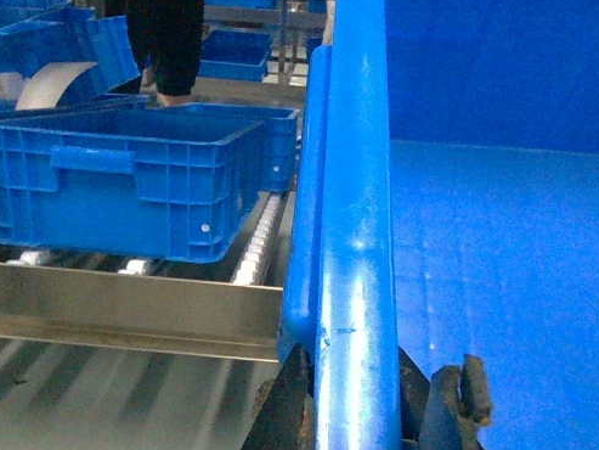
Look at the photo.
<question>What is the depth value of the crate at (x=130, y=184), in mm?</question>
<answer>About 651 mm.</answer>
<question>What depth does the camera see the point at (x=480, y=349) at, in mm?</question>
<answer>Around 246 mm.</answer>
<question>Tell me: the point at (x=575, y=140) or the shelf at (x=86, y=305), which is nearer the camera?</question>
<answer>The nearer one is the point at (x=575, y=140).</answer>
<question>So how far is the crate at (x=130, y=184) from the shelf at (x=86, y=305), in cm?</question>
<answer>Around 16.6 cm.</answer>
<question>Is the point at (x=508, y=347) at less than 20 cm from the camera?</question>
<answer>No</answer>
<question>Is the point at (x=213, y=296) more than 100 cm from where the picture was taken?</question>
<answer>No</answer>
